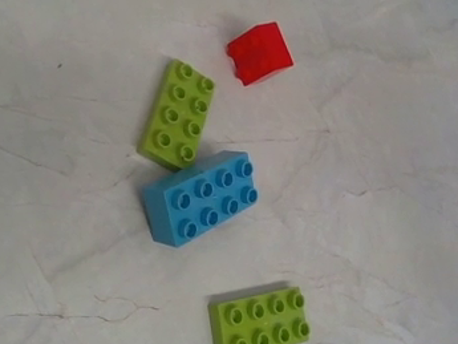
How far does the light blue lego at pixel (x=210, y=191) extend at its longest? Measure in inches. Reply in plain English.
The longest measurement of the light blue lego at pixel (x=210, y=191) is around 2.5 in.
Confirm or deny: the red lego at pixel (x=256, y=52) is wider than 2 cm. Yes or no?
Yes.
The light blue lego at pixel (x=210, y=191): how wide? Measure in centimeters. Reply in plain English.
A grasp on the light blue lego at pixel (x=210, y=191) requires a jaw opening of about 3.4 cm.
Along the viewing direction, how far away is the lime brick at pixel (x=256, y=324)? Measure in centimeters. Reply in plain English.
The range from the camera to the lime brick at pixel (x=256, y=324) is 29.0 cm.
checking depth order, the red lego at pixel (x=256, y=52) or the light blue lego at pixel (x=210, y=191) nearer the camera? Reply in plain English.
Of the red lego at pixel (x=256, y=52) and the light blue lego at pixel (x=210, y=191), nearest the camera position is the light blue lego.
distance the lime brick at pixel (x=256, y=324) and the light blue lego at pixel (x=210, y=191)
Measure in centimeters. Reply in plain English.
The real-world distance between the lime brick at pixel (x=256, y=324) and the light blue lego at pixel (x=210, y=191) is approximately 8.2 cm.
